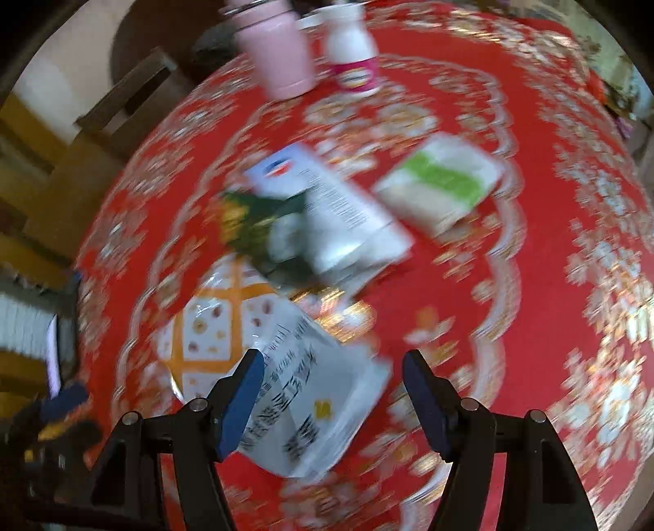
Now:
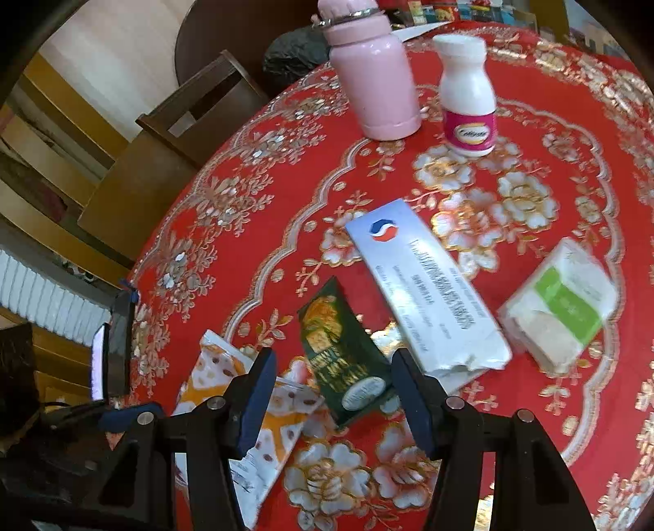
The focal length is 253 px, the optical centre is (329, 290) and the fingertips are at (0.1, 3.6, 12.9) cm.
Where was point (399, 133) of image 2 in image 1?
[297, 91]
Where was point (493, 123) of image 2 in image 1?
[376, 70]
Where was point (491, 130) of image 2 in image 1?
[373, 75]
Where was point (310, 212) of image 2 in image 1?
[220, 162]
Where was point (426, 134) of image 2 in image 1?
[321, 89]
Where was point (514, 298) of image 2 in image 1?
[385, 176]
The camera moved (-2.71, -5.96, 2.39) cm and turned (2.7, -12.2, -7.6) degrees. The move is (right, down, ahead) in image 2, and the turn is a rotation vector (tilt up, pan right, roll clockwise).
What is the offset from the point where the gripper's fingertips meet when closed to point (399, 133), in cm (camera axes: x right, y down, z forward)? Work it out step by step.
In image 1: (297, 91)
Lens distortion: too large to triangulate
Estimated depth ≈ 19.6 cm
Right of the camera ≈ 6.6 cm
Down from the camera ≈ -14.6 cm
Offset = (right, down, depth) − fingertips = (6.6, -14.6, 19.6) − (0.1, 3.6, 12.9) = (6.5, -18.2, 6.7) cm
Is that point where the fingertips would close? no
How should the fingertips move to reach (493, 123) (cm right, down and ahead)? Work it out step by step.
In image 1: (376, 70)
Lens distortion: too large to triangulate
Estimated depth ≈ 14.2 cm
Right of the camera ≈ 13.7 cm
Down from the camera ≈ -13.9 cm
Offset = (right, down, depth) − fingertips = (13.7, -13.9, 14.2) − (0.1, 3.6, 12.9) = (13.6, -17.5, 1.3) cm
Is that point where the fingertips would close? no
